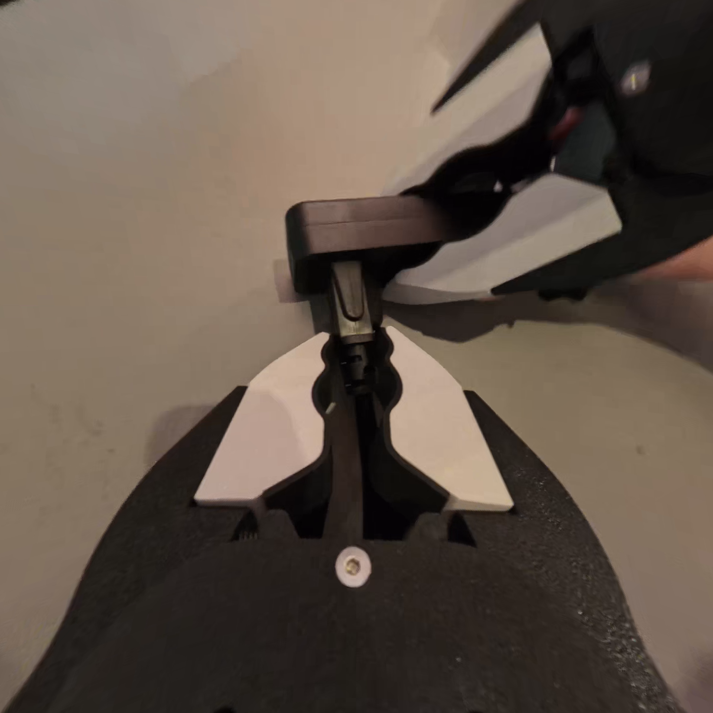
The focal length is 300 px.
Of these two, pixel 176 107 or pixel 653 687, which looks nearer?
pixel 653 687

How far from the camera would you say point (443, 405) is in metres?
0.09

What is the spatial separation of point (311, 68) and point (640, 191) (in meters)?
0.20

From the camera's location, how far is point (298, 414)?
0.08m

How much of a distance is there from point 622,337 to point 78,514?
28.5 centimetres

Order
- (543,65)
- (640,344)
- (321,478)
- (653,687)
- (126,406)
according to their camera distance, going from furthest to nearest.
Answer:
(640,344) > (126,406) > (543,65) > (321,478) > (653,687)

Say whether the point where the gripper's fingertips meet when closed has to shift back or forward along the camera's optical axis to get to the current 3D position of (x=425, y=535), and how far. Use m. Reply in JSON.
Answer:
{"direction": "back", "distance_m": 0.087}

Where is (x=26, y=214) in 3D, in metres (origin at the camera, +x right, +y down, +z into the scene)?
(-0.160, -0.069, 0.145)

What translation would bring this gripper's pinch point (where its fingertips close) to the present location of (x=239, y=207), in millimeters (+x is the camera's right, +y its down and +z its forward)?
(-62, -72, 17)

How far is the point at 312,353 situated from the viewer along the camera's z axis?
111 mm

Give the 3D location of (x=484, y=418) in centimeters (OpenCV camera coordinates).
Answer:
(3.6, 1.8, 8.4)

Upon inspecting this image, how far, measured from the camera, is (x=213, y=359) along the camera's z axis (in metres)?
0.14

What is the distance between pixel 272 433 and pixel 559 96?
15.0 centimetres

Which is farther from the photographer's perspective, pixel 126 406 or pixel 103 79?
pixel 103 79

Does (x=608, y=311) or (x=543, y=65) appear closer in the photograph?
(x=543, y=65)

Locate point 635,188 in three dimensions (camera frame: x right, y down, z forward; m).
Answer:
(0.083, -0.050, 0.089)

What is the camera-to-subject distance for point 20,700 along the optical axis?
3.9cm

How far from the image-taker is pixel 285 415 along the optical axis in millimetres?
84

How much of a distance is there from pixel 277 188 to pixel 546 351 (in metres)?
0.18

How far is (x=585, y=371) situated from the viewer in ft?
0.55

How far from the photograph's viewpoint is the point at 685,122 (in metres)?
0.08

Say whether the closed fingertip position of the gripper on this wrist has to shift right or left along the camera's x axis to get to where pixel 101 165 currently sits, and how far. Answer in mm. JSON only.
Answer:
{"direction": "left", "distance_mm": 132}

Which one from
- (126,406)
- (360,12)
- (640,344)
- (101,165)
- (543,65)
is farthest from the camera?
(360,12)

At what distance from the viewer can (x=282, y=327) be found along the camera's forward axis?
15.1 cm

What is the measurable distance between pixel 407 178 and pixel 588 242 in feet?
0.25

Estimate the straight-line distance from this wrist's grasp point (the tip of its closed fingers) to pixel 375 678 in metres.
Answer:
0.12

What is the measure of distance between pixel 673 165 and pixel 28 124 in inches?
10.84
